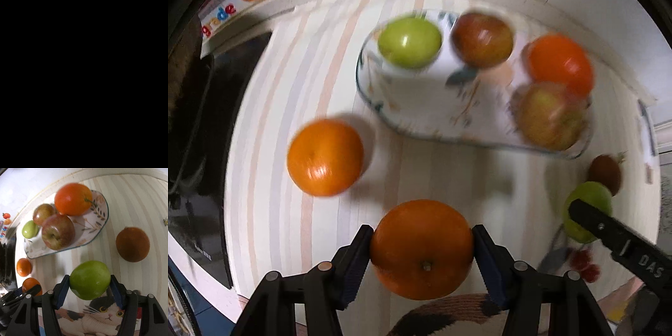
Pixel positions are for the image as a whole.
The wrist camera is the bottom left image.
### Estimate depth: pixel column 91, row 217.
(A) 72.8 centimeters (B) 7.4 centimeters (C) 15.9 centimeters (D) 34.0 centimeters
C

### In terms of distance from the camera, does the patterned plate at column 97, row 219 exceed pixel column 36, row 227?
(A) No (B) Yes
A

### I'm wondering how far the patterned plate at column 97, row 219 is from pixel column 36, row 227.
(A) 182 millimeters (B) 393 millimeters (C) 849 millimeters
A

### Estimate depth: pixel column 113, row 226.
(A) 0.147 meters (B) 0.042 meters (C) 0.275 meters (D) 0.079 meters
A

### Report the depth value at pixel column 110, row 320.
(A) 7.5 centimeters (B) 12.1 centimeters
B

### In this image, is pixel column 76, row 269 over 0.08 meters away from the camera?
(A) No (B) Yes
B

